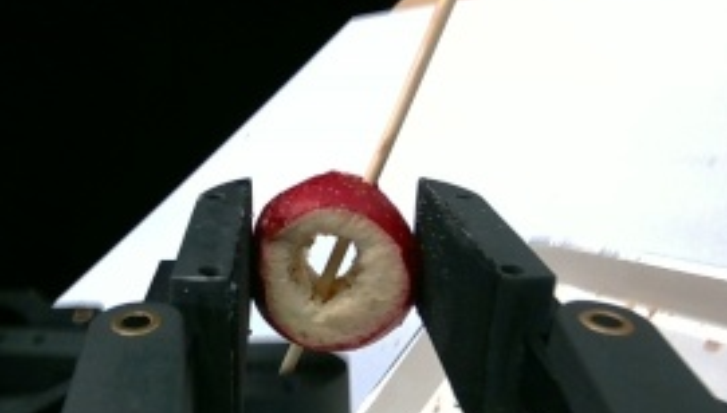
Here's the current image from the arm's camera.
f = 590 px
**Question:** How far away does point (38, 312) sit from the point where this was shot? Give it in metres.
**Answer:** I'd say 0.135 metres.

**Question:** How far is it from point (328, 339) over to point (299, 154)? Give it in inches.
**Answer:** ~14.0 inches

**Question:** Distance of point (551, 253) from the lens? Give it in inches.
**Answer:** I'd say 8.8 inches.

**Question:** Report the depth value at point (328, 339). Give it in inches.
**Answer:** It's roughly 3.2 inches from the lens.

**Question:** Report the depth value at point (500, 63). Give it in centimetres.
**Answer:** Estimated at 38.2 centimetres.

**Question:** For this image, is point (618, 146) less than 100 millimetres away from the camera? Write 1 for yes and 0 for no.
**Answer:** 0

